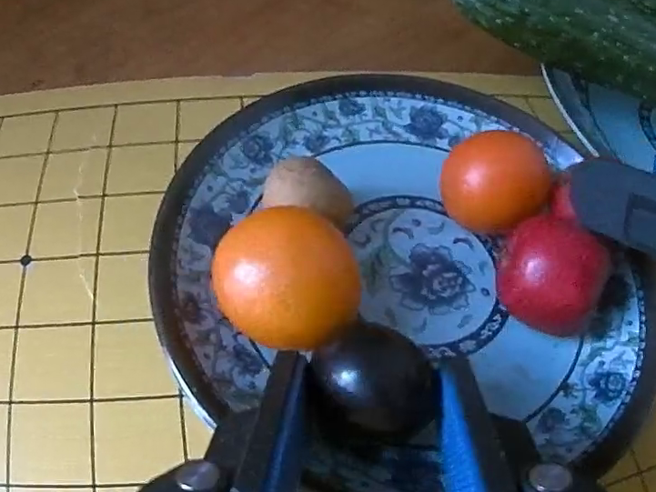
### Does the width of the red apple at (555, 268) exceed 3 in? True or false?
False

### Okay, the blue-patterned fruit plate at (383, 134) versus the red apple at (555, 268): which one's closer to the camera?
The red apple

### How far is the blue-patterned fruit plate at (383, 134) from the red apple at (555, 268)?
8.2 cm

